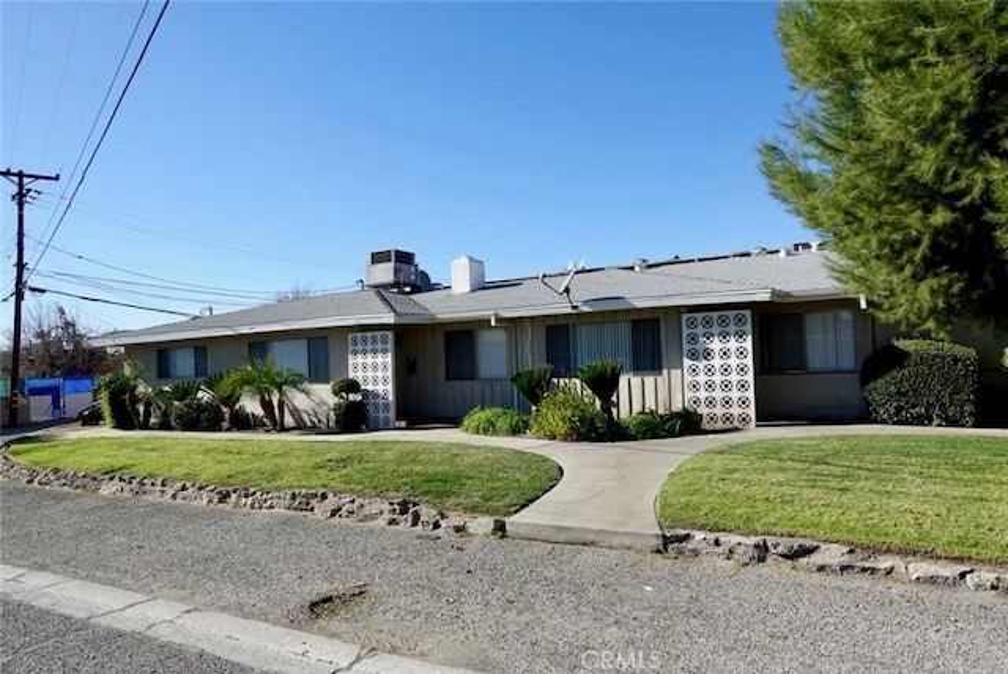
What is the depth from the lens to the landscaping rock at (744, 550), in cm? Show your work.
Edges: (727, 550), (767, 550)
True size parallel to the image plane ≈ 32.4 cm
Size in pixels = 767 − 727 = 40 px
Focal length ≈ 700 px
Depth = focal length × true size / size in pixels = 700 × 32.4 / 40 = 567.0 cm
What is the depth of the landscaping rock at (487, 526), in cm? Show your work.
Edges: (465, 526), (505, 526)
True size parallel to the image plane ≈ 38.6 cm
Size in pixels = 505 − 465 = 40 px
Depth = focal length × true size / size in pixels = 700 × 38.6 / 40 = 675.5 cm
